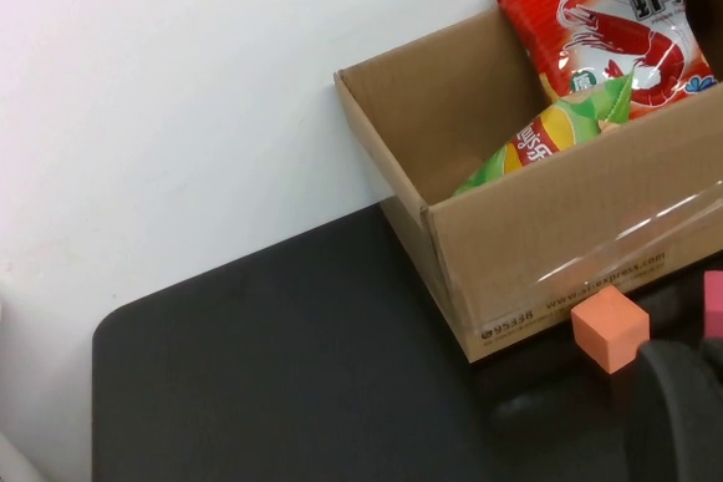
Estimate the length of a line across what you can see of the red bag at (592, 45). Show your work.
Physical size ≈ 12.2 cm
Opposite edges: (533, 61), (687, 21)
Size in pixels = √((687 - 533)² + (61 - 21)²) = 159 px
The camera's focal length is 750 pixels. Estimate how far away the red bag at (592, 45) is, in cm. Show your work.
Distance from the camera = focal length × physical size / size in pixels = 750 × 12.2 / 159 = 57.5 cm
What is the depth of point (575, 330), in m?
0.529
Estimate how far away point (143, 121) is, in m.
0.607
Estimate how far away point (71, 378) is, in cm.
71.6
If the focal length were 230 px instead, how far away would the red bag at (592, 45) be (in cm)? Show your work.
Distance from the camera = focal length × physical size / size in pixels = 230 × 12.2 / 159 = 17.6 cm
